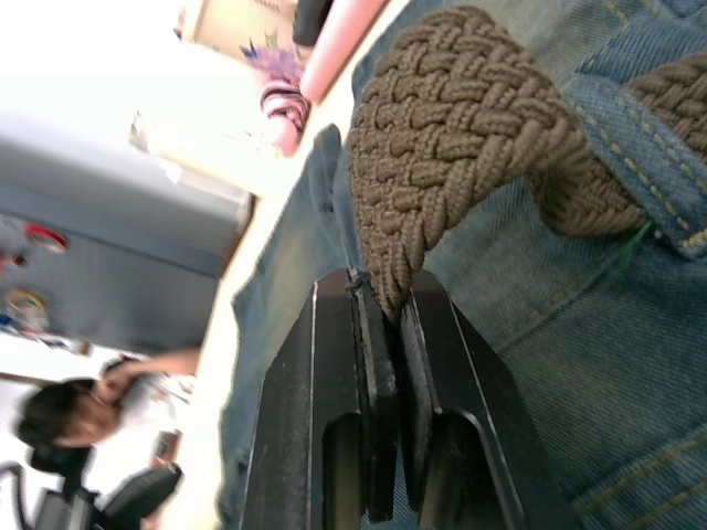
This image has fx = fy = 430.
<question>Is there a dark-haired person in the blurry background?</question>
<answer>Yes, at the lower left.</answer>
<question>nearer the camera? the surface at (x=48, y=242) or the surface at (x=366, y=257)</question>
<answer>The surface at (x=366, y=257)</answer>
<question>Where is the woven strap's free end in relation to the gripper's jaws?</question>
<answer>The strap's end is pinched between the gripper's two black jaws.</answer>
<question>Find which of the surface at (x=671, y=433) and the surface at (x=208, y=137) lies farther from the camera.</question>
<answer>The surface at (x=208, y=137)</answer>
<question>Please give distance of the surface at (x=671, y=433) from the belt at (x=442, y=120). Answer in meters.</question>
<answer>0.074 m</answer>
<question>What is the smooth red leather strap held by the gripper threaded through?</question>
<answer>The strap is brown and woven, not smooth red leather; it goes through a denim loop.</answer>
